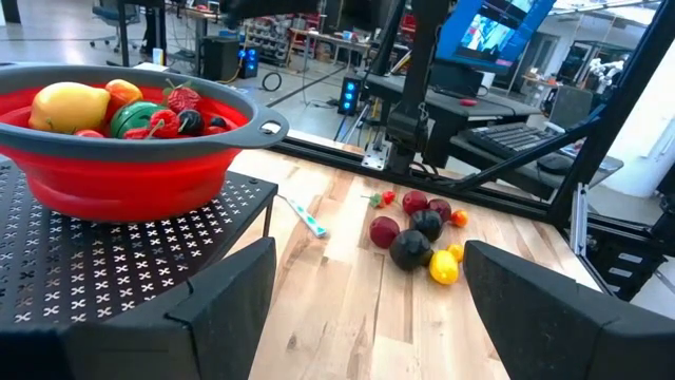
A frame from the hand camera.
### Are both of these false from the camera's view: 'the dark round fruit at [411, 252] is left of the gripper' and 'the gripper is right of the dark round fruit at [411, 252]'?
Yes

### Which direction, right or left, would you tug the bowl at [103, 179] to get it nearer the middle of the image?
Right

